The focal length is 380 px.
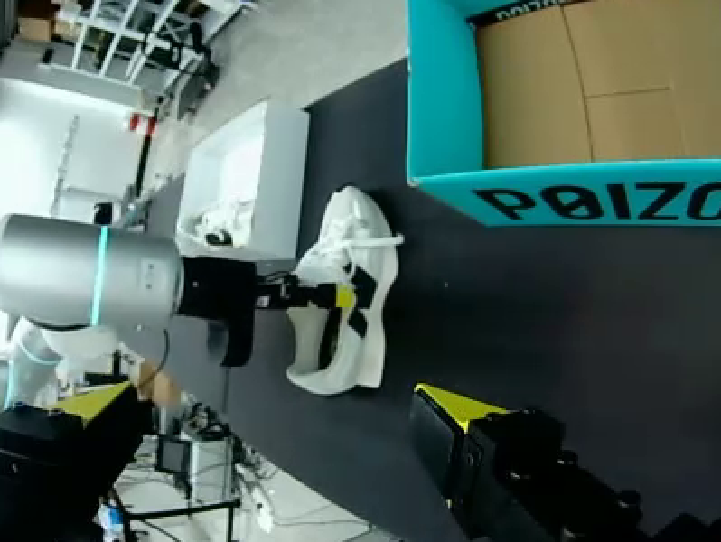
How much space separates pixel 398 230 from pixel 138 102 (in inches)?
204.07

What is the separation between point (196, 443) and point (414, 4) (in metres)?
2.139

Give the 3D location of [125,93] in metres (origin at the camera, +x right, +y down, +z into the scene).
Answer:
(-3.041, -2.424, 4.017)

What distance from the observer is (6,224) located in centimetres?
22.0

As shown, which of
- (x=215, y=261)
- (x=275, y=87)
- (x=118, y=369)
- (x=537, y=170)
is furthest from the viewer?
(x=118, y=369)

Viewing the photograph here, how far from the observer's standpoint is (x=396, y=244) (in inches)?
19.65

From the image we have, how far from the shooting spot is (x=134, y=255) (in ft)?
0.975

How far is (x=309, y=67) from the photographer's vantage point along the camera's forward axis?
2.123m

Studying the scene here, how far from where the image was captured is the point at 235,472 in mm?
1969

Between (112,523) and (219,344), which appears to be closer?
(219,344)

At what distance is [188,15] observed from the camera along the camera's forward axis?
11.247 feet

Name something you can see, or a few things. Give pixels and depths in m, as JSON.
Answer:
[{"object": "white box", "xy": [237, 174], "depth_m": 0.875}, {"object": "shoe", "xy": [371, 342], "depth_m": 0.500}]

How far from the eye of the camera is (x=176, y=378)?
1.013 metres

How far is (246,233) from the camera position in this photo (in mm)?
726

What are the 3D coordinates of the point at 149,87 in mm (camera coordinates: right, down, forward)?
(-2727, -2494, 4131)

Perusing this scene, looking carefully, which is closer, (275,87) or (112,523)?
(112,523)

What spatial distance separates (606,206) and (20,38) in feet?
19.739

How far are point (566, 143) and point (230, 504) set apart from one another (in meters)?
2.360
